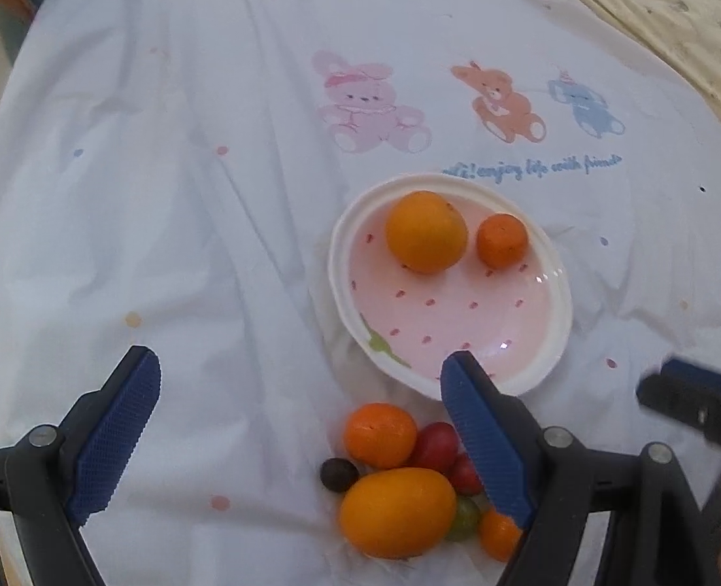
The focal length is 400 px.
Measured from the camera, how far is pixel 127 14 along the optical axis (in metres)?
0.33

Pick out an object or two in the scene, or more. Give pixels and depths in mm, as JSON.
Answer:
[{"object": "white cloth", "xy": [180, 218], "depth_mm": 268}, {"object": "big orange fruit", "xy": [397, 512], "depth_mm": 189}, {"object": "small mandarin", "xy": [502, 239], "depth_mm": 310}, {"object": "pink plate", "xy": [546, 342], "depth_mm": 287}]

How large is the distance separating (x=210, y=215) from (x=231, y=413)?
0.479 ft

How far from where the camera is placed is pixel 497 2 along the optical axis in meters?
0.56

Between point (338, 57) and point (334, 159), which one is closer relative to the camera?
point (334, 159)

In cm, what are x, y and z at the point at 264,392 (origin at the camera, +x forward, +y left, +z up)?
(24.0, 5.8, -6.2)

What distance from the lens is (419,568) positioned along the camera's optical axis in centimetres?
20.6

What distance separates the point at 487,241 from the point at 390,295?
9.2 cm

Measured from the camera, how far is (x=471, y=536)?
0.22 m

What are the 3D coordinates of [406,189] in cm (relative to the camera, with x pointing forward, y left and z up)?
(33.1, -4.0, 8.6)

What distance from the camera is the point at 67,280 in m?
0.22

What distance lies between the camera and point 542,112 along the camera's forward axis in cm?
43.4

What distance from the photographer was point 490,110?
0.41 m

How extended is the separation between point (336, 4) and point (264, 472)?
0.56m

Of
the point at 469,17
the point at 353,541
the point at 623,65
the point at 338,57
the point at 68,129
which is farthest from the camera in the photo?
the point at 623,65

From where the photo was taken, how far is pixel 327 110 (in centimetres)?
37.2

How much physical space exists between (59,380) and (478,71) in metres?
0.54

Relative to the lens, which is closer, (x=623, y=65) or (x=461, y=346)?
(x=461, y=346)
